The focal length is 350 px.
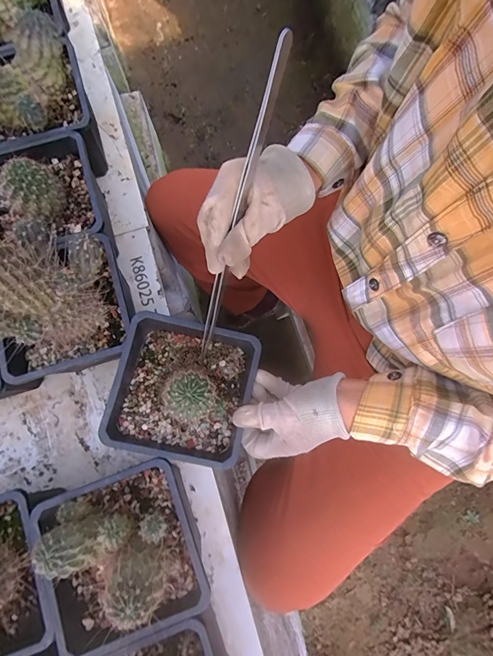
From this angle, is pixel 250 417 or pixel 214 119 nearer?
pixel 250 417

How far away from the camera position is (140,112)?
2.786 feet

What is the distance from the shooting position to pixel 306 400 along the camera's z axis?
326 millimetres

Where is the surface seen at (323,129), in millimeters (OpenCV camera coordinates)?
(68, -175, 305)

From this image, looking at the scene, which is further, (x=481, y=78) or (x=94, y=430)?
(x=94, y=430)

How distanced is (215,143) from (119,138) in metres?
0.61

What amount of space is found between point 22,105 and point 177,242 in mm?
256

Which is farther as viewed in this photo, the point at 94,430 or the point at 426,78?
the point at 94,430

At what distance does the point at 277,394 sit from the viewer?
381 millimetres

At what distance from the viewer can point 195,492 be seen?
441 millimetres

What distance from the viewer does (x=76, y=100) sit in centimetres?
44.8

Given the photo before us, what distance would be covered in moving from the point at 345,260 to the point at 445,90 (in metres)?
0.18

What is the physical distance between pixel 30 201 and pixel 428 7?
39.3 cm

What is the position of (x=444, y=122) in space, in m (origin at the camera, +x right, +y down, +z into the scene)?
(0.127, -0.132, 0.221)

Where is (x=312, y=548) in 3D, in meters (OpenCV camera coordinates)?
(0.077, 0.258, 0.402)

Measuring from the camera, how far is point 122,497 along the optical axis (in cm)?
36.0

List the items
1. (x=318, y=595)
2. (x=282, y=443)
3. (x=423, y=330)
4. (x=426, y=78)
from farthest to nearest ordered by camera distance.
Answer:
(x=318, y=595) > (x=282, y=443) > (x=423, y=330) > (x=426, y=78)

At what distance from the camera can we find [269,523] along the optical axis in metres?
0.42

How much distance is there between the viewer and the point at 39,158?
432 millimetres

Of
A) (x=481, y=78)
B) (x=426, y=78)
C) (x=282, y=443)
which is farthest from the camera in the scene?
(x=282, y=443)

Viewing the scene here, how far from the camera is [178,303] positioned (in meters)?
0.69

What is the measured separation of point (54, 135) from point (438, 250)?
17.43 inches

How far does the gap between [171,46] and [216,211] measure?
1.26m
